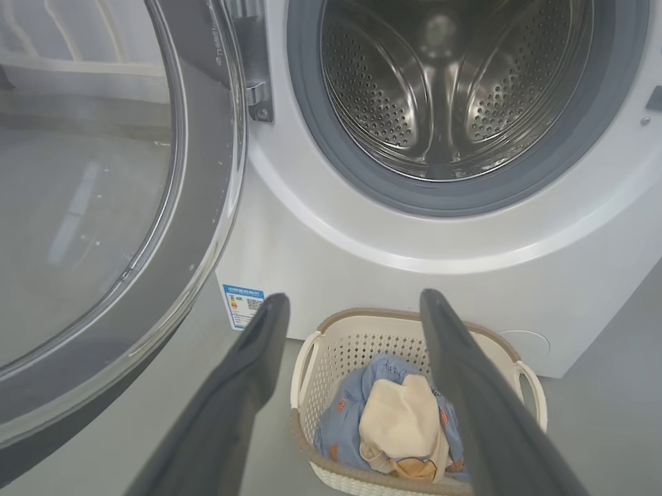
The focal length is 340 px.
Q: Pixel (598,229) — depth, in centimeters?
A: About 34.9 cm
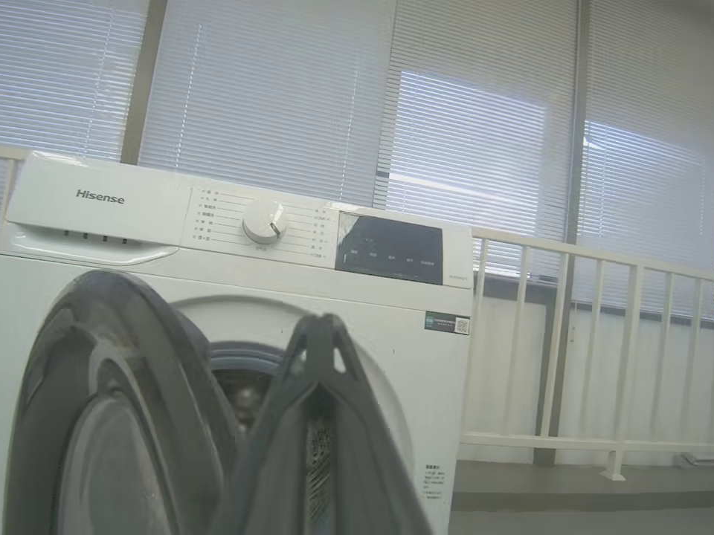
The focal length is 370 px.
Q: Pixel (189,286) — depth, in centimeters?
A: About 41.9 cm
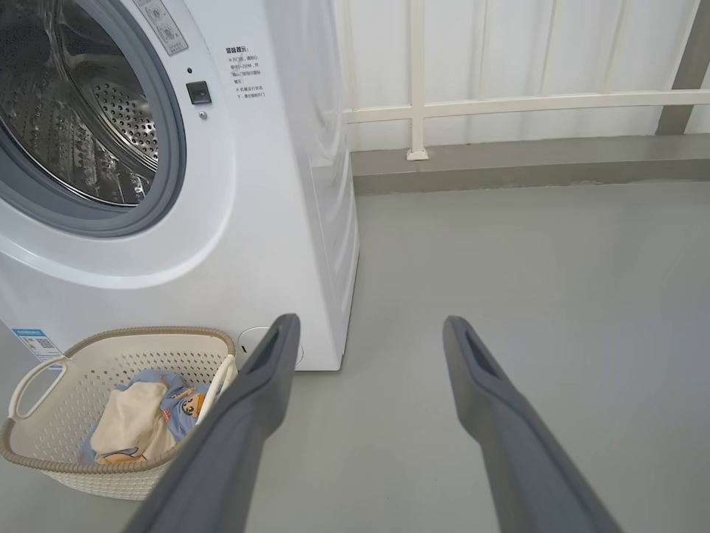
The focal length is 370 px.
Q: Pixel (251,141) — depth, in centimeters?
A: About 38.5 cm
